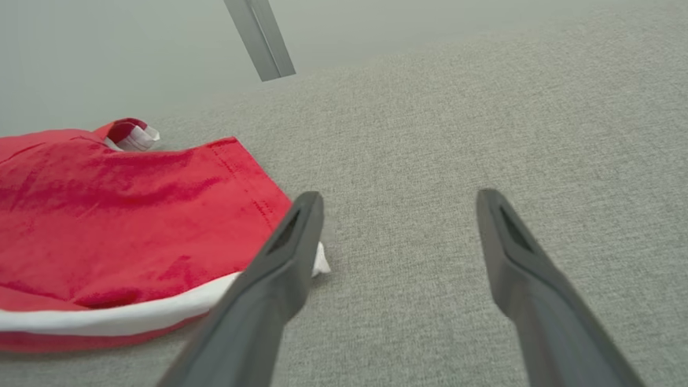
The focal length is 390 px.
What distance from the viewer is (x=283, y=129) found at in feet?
1.062

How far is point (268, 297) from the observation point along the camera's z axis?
0.080 meters

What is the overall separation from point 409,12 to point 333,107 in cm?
42.8

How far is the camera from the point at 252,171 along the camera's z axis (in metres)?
0.275

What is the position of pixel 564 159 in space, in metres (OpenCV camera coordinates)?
(0.126, -0.019, 0.210)

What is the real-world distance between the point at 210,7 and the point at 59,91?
388mm

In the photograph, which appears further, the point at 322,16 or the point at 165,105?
the point at 165,105

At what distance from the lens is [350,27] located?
0.687 meters

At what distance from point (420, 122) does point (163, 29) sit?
2.091 feet

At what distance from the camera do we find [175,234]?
243 mm

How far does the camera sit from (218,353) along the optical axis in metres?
0.068

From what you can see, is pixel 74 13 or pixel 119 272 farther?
pixel 74 13

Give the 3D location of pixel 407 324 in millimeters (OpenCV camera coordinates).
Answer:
(28, 57, 172)

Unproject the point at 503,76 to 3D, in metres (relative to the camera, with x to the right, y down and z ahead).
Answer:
(0.127, -0.093, 0.294)

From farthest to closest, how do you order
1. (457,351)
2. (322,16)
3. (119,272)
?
1. (322,16)
2. (119,272)
3. (457,351)

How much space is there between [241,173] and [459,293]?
16.6 centimetres

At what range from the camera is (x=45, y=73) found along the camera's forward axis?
802 mm

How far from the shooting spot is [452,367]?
6.10 inches

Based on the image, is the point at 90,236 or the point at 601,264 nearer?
the point at 601,264

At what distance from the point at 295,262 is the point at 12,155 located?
0.874 ft

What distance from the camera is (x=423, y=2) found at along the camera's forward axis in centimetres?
64.6

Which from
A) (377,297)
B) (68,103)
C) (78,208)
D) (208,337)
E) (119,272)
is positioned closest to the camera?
(208,337)

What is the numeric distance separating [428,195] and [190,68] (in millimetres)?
691
